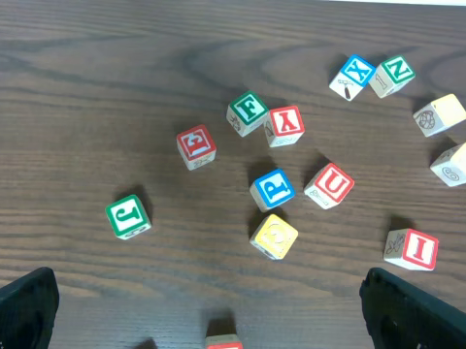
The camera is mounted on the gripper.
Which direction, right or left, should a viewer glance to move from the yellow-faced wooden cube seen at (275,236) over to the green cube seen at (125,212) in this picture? left
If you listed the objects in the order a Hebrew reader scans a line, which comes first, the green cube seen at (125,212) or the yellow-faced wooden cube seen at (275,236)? the yellow-faced wooden cube
